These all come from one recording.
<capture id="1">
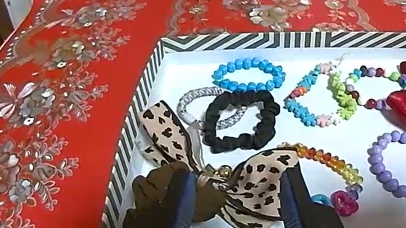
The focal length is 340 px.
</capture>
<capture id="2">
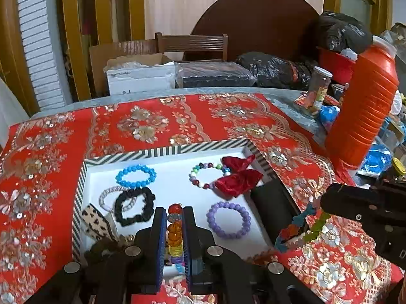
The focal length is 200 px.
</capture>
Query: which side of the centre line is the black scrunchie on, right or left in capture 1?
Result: right
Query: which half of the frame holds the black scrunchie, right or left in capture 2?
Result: left
